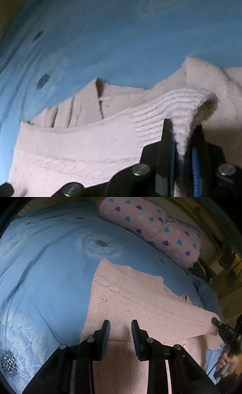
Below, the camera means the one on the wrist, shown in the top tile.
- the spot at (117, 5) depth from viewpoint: 0.553 m
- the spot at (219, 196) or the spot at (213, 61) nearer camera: The spot at (219, 196)
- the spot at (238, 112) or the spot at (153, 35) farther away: The spot at (153, 35)
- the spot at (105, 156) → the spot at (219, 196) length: 0.196 m
